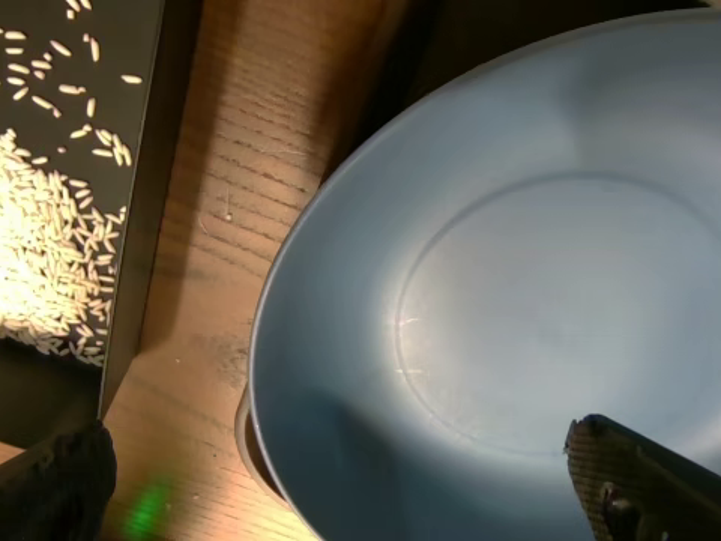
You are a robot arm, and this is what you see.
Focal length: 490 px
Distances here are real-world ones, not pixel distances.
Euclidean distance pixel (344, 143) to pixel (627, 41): 8cm.
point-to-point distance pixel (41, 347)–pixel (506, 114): 20cm.
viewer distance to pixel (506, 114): 13cm.
